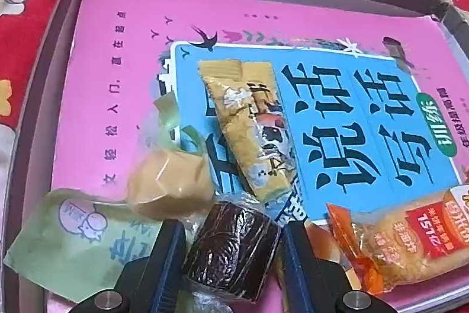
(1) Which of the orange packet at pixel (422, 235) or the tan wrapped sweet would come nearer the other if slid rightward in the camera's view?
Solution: the tan wrapped sweet
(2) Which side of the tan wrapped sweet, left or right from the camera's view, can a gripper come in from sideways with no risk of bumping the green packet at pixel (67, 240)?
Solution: right
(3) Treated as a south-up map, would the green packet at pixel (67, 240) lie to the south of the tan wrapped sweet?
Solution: no
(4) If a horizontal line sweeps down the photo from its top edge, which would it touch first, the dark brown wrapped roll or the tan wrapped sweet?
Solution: the tan wrapped sweet
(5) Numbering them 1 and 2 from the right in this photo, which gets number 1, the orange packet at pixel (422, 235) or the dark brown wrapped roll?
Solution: the orange packet
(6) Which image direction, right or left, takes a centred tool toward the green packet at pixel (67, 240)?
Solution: left
